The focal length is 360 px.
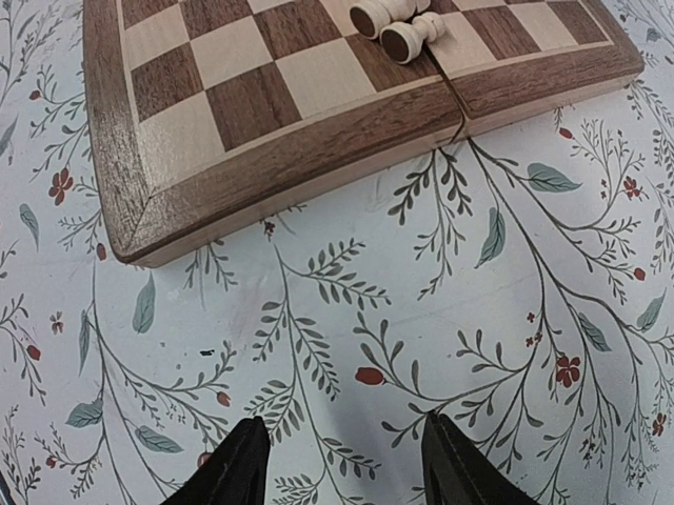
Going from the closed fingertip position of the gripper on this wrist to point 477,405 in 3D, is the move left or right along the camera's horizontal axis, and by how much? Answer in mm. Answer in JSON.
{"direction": "right", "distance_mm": 58}

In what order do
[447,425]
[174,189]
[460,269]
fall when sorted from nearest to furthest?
[447,425]
[174,189]
[460,269]

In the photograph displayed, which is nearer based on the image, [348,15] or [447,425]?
[447,425]

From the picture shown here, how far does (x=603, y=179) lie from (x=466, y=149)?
82 mm

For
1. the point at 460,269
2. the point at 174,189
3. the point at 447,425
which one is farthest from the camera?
the point at 460,269

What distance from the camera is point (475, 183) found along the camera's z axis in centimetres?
14.7

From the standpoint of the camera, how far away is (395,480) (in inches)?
5.09

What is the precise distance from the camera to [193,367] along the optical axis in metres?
0.135

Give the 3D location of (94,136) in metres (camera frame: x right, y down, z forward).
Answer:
(-0.103, -0.048, 0.123)

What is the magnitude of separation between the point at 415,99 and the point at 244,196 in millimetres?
72

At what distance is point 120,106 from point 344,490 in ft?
0.617

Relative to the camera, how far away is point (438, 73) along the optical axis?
126 mm

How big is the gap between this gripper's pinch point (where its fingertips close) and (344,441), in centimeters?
4.6

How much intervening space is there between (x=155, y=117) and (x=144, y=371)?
0.106 m

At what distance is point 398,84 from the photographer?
125 millimetres

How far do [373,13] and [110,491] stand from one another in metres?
0.243

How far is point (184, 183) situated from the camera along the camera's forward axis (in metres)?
0.120

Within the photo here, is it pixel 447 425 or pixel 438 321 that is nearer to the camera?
pixel 447 425

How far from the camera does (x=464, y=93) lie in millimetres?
125

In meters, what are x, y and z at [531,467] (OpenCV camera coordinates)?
(0.090, 0.102, 0.130)

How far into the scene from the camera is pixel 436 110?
0.124 metres

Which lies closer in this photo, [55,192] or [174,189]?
[174,189]

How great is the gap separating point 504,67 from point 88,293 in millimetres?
210

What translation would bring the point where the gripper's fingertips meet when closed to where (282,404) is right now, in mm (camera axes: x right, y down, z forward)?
(-23, 9, 40)

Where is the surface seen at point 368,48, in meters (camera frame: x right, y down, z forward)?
(0.012, -0.080, 0.127)

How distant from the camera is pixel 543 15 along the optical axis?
0.135 m

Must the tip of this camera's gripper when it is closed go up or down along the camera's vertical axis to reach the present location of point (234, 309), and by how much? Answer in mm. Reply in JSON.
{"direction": "up", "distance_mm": 28}
